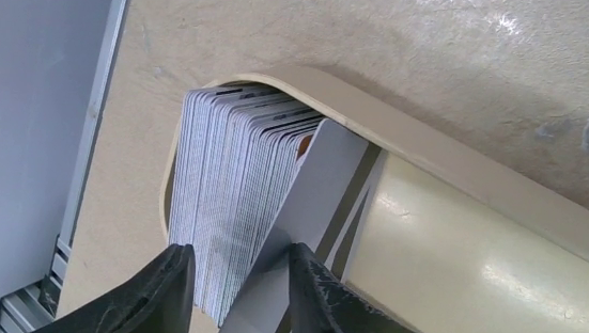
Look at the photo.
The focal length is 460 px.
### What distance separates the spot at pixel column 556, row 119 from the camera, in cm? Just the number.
15.5

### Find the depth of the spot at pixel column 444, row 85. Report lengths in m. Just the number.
0.168

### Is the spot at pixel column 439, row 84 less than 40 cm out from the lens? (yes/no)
yes

